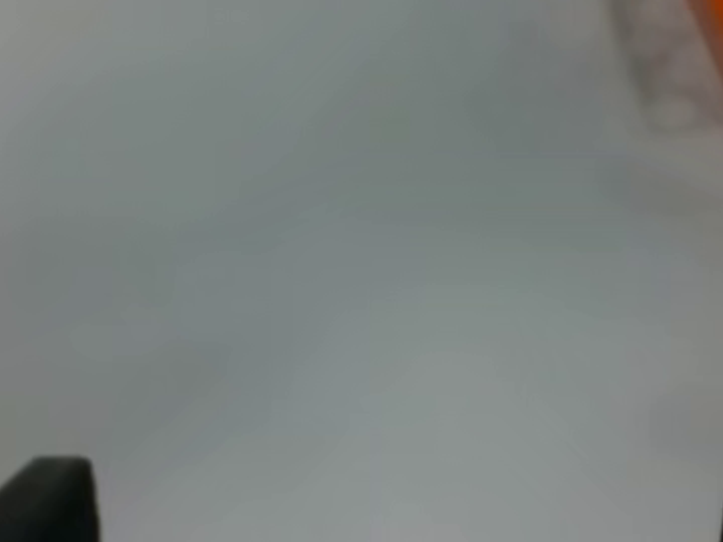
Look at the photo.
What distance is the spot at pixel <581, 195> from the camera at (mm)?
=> Around 415 millimetres.
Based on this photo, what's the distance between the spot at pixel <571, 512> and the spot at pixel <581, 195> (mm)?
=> I'd say 115 millimetres.
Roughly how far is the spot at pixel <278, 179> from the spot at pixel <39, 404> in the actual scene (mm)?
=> About 112 millimetres apart.
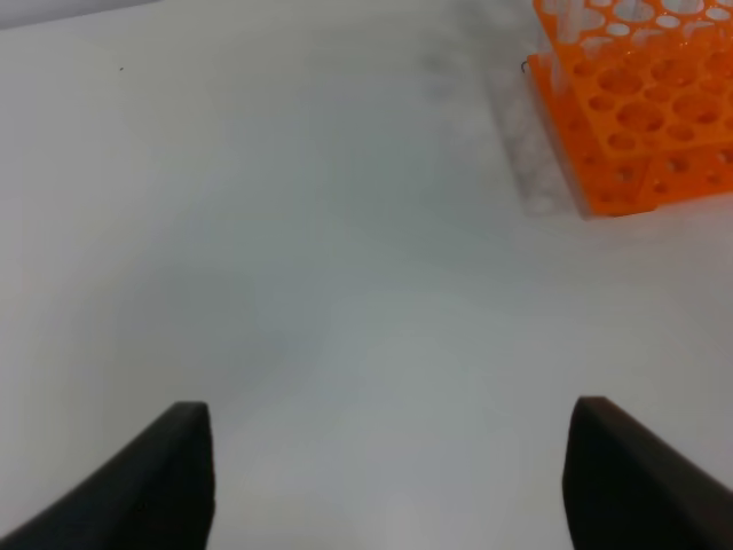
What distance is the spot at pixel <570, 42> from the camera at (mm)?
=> Around 433 millimetres.
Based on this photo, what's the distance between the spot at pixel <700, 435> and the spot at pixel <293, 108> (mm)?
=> I'd say 347 millimetres.
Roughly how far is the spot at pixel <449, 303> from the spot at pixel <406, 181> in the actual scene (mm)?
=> About 102 millimetres apart.
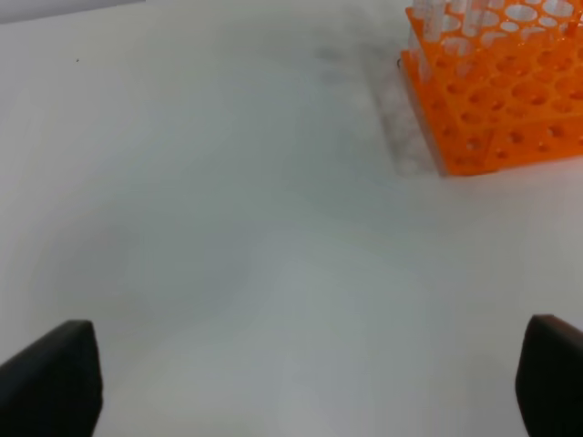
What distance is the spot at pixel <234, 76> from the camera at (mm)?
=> Around 530 millimetres.
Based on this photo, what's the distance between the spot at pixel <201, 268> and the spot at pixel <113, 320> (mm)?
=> I'd say 68 millimetres.
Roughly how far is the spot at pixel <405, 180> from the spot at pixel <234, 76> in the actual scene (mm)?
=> About 200 millimetres apart.
